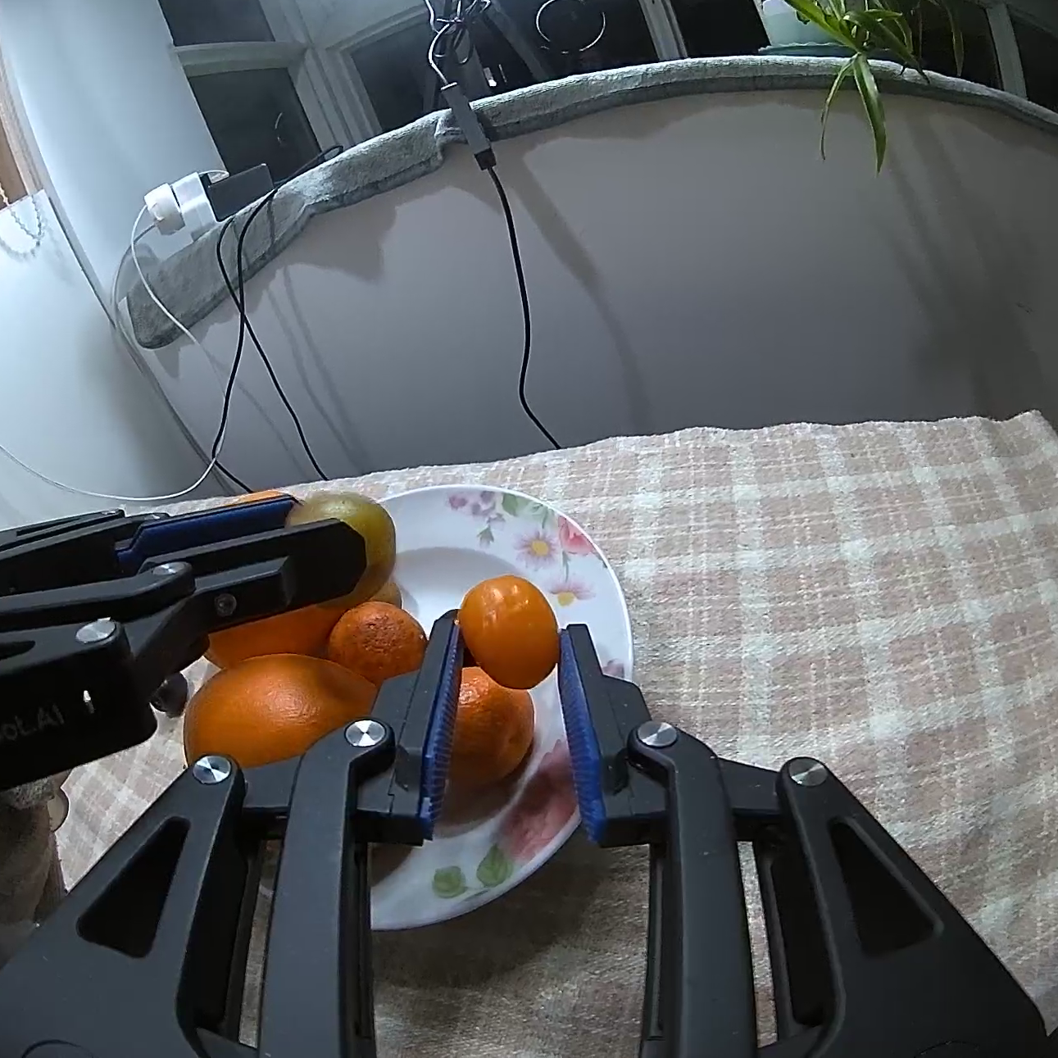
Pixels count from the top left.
Question: How much is the width of the small tangerine at 507,632? Tell me briefly.
Answer: I'd estimate 2.2 centimetres.

Question: how far away is the white floral plate at 583,566 from the camera in this shot
Tell me briefly.
Answer: Its depth is about 17.1 centimetres.

Question: Tell me the distance from the viewpoint to the checked cloth at 869,607. Tell me briefly.
Answer: Roughly 15.0 centimetres.

